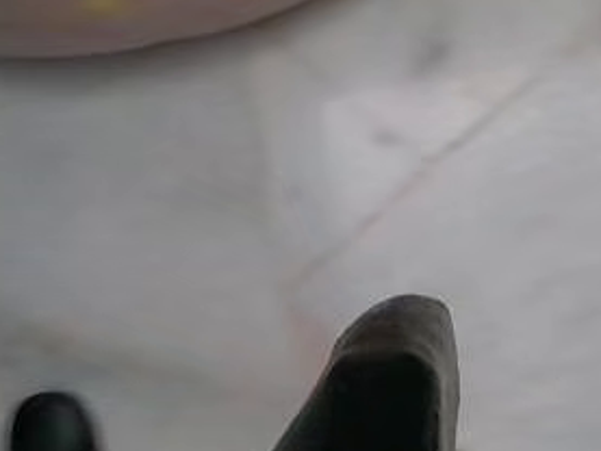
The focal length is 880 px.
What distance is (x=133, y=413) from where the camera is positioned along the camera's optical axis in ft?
2.27

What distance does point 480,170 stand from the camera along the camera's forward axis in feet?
2.18

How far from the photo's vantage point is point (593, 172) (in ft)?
2.13

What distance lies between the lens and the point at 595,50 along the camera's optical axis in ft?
2.16

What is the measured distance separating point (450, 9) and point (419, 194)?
0.476ft

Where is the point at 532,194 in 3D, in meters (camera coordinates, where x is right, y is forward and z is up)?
(0.178, 0.657, 0.024)

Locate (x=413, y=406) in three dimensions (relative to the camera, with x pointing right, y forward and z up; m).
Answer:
(0.009, 0.068, -0.014)

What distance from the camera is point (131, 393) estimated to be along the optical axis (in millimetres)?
693

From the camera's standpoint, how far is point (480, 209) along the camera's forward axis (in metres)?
0.66

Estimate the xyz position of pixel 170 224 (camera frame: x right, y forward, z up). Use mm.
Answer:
(-97, 697, 0)

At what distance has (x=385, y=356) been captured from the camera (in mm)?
74

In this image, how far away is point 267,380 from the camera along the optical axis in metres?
0.68

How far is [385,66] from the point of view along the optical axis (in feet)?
2.24
